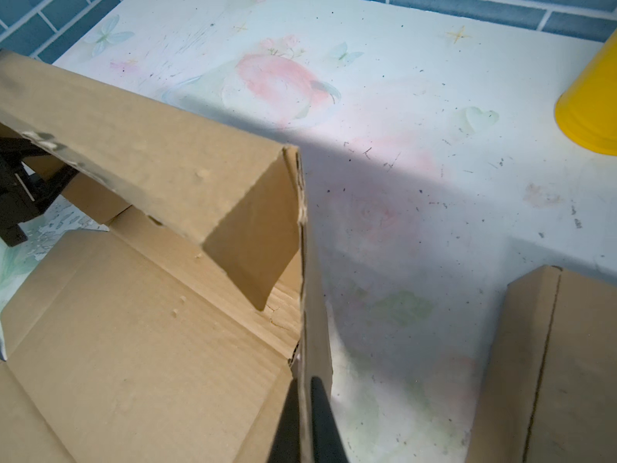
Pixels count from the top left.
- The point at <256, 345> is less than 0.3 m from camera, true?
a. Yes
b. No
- a
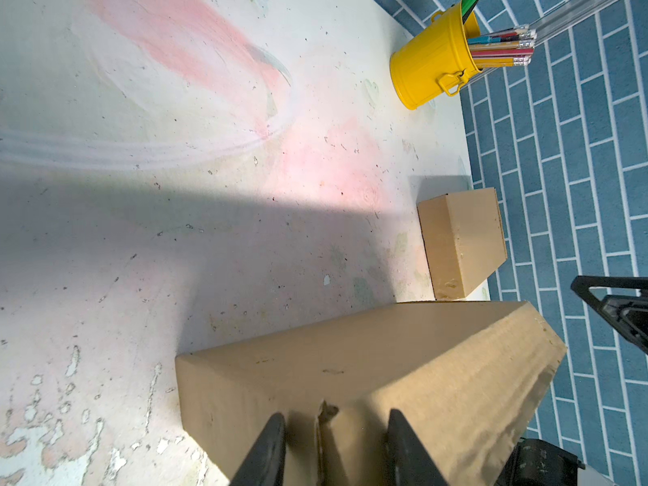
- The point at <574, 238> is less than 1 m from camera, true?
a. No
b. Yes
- b
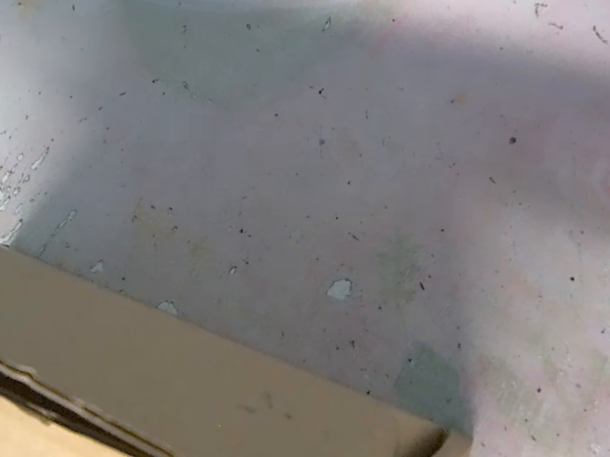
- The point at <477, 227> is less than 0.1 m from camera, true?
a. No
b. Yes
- a
